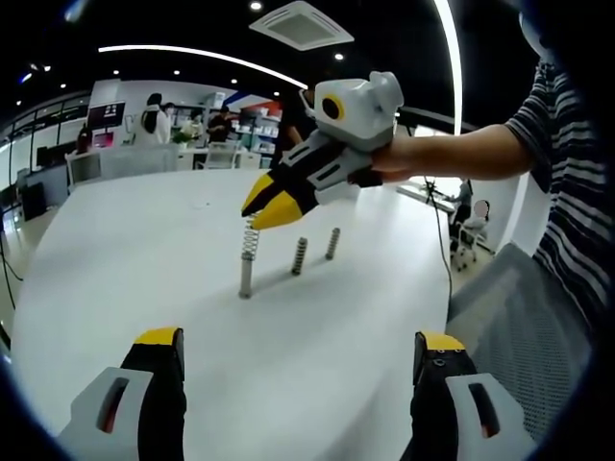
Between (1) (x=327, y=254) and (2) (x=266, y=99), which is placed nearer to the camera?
(1) (x=327, y=254)

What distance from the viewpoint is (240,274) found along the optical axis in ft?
0.901

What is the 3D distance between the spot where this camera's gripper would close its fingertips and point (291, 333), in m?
0.096

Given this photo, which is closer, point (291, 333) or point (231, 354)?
point (231, 354)

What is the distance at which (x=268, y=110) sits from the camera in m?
4.592

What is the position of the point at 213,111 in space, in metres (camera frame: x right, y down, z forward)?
(-2.180, -3.066, 3.884)

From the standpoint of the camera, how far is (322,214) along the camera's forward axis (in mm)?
608

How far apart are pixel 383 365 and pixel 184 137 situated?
11.660 ft

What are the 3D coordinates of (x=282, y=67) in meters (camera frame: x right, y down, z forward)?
(-0.465, -3.849, 3.368)

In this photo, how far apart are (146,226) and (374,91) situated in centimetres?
44.5

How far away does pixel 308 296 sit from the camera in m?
0.262

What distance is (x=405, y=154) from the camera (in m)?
0.188

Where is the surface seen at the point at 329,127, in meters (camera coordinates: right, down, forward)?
(0.027, -0.116, 0.188)

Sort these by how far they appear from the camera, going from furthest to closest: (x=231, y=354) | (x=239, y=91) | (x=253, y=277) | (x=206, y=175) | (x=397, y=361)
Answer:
(x=239, y=91) → (x=206, y=175) → (x=253, y=277) → (x=397, y=361) → (x=231, y=354)

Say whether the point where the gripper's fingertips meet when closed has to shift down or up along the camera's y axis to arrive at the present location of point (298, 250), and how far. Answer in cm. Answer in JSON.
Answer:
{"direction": "up", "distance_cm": 4.2}

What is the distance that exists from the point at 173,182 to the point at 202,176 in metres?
0.193

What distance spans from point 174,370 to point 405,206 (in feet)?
4.361

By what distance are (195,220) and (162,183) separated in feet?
1.399

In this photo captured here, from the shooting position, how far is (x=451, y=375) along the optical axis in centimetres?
5.1

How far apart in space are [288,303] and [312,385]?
0.112 m

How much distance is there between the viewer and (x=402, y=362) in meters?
0.177

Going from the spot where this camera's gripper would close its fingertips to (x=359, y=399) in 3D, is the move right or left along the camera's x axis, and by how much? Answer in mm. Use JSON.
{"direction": "right", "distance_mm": 47}

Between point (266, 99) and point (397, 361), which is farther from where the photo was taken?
point (266, 99)

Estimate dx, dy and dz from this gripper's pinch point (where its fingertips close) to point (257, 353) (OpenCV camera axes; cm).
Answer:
(-4.8, 5.2, 5.1)

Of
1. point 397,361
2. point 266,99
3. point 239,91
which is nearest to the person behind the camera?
point 397,361

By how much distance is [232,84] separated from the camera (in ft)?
12.394

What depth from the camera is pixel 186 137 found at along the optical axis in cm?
259.0
